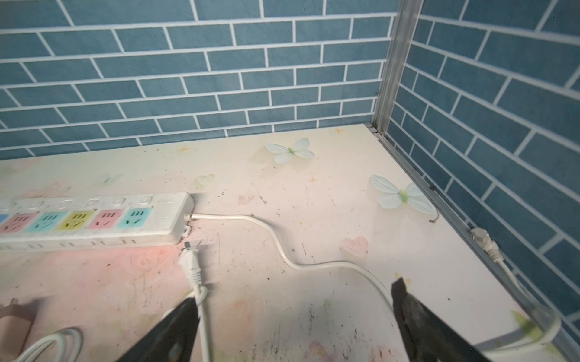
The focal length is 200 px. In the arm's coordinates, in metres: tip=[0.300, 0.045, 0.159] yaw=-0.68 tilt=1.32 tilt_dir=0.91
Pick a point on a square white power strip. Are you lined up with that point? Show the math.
Square white power strip: at (152, 224)
Going straight down, the gripper lands: below the picture
Offset right in the picture ≈ -0.205 m
Offset up in the picture ≈ 0.144 m
Picture right, in the arm's axes = (cos(yaw), sin(yaw)) = (cos(-0.68), sin(-0.68)) = (0.778, -0.629)
Picture up, in the arm's axes = (-sin(yaw), cos(yaw)) = (0.629, 0.778)
Move = offset right × picture right + offset up × picture up = -0.205 × (0.778, -0.629) + 0.144 × (0.629, 0.778) = (-0.069, 0.241) m
Goal = tip + move = (0.300, 0.045) + (-0.069, 0.241) = (0.231, 0.286) m
Length of the move = √((-0.069)² + 0.241²) = 0.251 m
Lined up (within 0.02 m)? 0.251 ≥ 0.02, so no
